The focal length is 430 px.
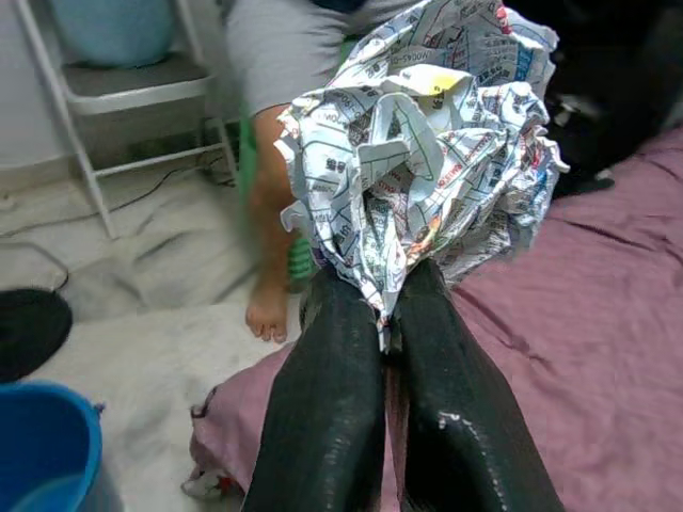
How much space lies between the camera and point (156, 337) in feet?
3.27

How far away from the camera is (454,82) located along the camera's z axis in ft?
0.32

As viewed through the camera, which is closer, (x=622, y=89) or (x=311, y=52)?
(x=311, y=52)

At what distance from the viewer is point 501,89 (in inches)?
4.11

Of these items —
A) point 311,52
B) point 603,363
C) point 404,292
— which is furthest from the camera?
point 311,52

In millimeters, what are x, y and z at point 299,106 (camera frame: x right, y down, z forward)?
(-8, -30, 87)

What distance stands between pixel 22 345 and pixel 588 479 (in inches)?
41.78

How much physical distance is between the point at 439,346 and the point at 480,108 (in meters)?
0.06

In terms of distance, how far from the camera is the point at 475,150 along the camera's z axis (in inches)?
3.74

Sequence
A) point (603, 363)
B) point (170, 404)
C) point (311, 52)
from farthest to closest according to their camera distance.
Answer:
point (170, 404) → point (311, 52) → point (603, 363)

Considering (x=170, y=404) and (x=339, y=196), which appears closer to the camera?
(x=339, y=196)

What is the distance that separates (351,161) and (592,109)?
3.644ft

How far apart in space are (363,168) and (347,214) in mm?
11

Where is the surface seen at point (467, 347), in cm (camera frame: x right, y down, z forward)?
(1.9, 1.4, 6.4)

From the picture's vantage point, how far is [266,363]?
48.6cm

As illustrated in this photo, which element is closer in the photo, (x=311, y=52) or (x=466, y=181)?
(x=466, y=181)

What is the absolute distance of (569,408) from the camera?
0.41 m

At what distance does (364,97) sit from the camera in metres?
0.09

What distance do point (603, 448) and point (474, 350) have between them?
0.40m

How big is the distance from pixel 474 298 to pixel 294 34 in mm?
550

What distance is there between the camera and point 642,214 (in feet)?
2.17

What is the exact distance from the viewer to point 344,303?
7.1 cm

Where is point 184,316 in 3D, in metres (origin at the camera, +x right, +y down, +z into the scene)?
(-0.373, 0.151, 1.044)
